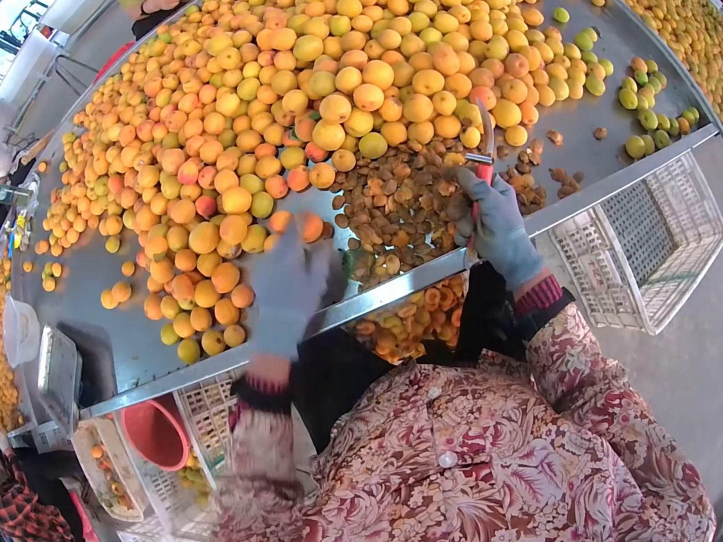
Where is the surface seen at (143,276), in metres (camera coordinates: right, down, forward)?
(-0.444, 0.009, 0.523)

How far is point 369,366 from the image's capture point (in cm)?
47.9

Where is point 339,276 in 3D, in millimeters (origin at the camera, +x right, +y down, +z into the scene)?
(-32, 8, 444)

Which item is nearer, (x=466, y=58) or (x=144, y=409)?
(x=466, y=58)

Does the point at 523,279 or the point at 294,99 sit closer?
the point at 523,279

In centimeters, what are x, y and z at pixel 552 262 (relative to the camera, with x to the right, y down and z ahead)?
(51.0, -2.7, 72.0)

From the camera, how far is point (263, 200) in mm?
444

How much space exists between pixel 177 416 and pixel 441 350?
62.4 centimetres

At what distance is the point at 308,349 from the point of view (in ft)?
1.42

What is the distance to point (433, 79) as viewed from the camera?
0.38 metres

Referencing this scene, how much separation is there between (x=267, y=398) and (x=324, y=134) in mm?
346

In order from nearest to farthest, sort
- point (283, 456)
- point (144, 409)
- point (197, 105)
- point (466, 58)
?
1. point (283, 456)
2. point (466, 58)
3. point (197, 105)
4. point (144, 409)

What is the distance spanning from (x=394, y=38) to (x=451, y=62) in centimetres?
10.6

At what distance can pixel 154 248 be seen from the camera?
15.94 inches

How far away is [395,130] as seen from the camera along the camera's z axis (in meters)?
0.42

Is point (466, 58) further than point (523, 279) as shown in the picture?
Yes

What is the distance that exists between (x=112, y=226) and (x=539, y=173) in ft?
2.71

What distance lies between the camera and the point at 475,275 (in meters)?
0.48

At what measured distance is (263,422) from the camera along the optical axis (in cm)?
27.3

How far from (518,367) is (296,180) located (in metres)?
0.39

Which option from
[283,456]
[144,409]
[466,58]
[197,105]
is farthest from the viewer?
[144,409]

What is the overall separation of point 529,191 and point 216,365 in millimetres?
520

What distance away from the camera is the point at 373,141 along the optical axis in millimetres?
423
